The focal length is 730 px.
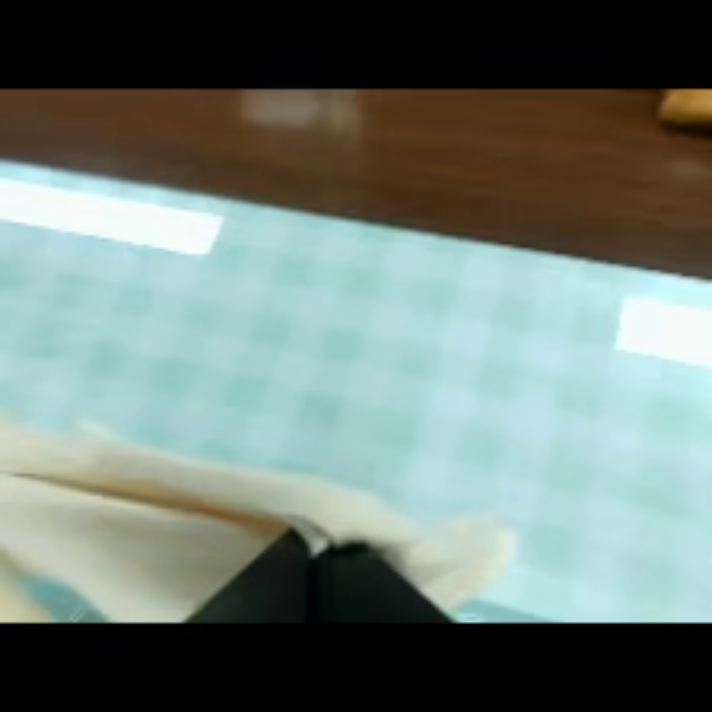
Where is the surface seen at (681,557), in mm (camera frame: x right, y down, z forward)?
(313, 135, 614)

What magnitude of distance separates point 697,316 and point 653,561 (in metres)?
0.261

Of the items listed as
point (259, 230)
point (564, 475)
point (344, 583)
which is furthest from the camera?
point (259, 230)

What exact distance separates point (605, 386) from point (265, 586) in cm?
62.5

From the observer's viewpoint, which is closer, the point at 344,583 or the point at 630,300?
the point at 344,583

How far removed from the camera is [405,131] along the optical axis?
34.32 inches

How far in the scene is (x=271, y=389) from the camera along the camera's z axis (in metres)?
0.730

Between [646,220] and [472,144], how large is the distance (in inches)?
8.42

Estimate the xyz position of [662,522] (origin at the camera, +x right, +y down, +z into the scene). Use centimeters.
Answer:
(30.4, 10.9, 62.9)

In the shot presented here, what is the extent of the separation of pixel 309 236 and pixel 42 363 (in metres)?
0.320

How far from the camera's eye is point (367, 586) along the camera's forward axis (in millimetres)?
147

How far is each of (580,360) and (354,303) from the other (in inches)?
9.17

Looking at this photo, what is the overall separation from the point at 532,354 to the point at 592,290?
10.0 centimetres

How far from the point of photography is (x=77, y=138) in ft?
3.015

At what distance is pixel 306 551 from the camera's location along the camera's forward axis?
0.170 meters

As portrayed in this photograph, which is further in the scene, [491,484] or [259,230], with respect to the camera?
[259,230]

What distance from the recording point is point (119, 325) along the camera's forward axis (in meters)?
0.782

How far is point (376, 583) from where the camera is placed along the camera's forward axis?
0.489 feet

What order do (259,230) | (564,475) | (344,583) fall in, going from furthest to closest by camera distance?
(259,230) > (564,475) > (344,583)

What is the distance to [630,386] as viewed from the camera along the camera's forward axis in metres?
0.694

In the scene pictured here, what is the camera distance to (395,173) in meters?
0.845

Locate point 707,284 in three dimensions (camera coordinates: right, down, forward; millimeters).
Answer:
(401, -113, 736)
